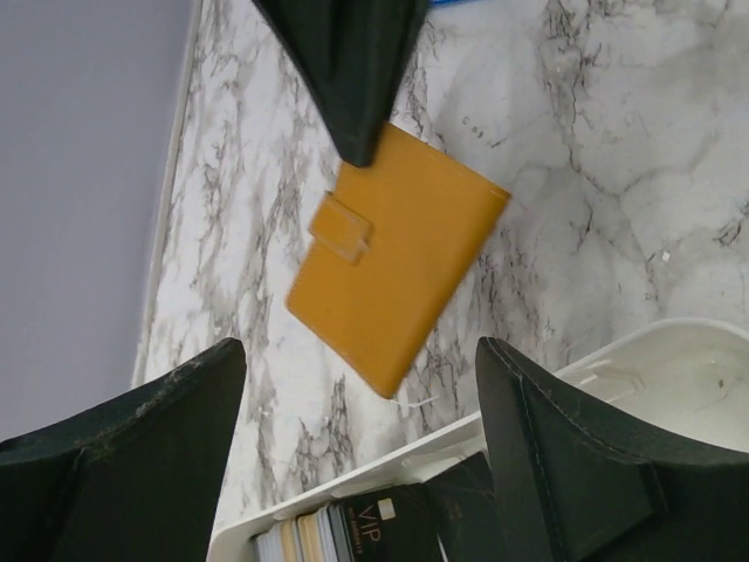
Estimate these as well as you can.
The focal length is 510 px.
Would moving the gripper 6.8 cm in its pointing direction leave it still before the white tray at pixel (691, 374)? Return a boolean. false
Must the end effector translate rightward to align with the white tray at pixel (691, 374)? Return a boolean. true
